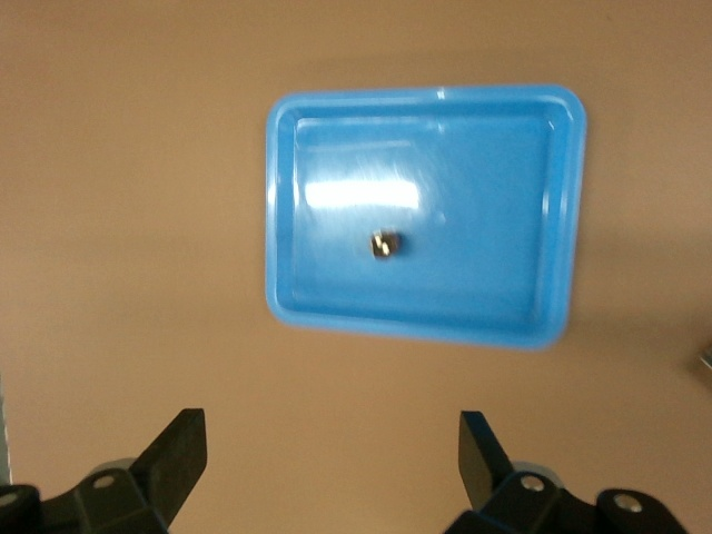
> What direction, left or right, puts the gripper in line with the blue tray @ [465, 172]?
Aligning the TCP with the blue tray @ [465, 172] requires a shift to the right.
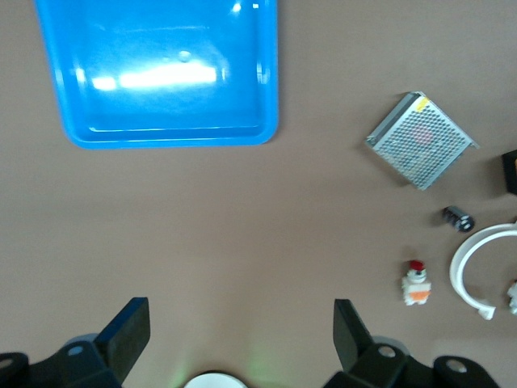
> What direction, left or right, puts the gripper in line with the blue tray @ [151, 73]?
Aligning the TCP with the blue tray @ [151, 73] requires a shift to the left.
